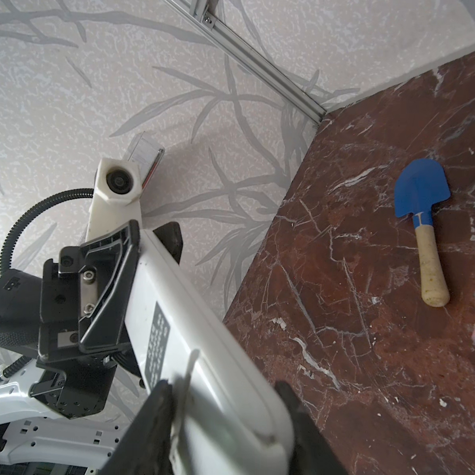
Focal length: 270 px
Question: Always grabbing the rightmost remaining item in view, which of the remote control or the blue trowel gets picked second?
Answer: the remote control

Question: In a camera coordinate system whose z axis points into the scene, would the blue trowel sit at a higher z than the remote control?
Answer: yes

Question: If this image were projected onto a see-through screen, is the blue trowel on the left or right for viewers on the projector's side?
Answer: right

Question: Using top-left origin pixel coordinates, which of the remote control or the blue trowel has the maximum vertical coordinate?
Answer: the remote control

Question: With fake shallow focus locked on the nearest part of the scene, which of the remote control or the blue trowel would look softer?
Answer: the blue trowel

